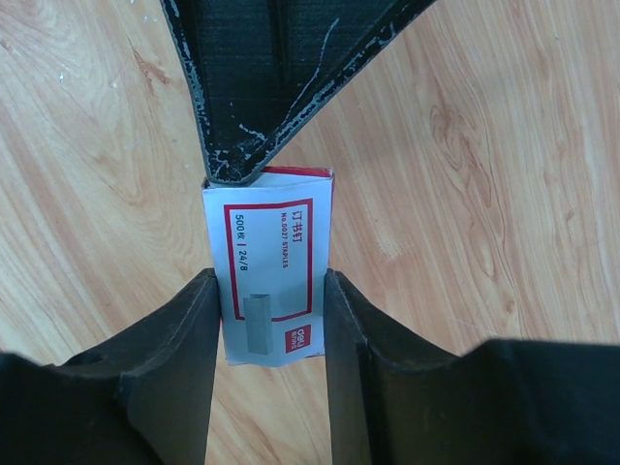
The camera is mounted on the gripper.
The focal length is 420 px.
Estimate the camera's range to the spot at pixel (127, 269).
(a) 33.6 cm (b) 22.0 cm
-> b
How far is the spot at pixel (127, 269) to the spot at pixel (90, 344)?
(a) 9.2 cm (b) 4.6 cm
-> b
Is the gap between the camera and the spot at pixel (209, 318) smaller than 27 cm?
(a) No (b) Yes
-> b
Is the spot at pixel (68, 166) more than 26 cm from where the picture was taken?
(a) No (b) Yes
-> a
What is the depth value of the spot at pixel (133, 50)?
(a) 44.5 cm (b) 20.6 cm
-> b
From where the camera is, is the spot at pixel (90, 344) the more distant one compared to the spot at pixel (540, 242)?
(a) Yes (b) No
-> b
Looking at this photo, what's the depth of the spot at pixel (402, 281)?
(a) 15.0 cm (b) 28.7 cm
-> b
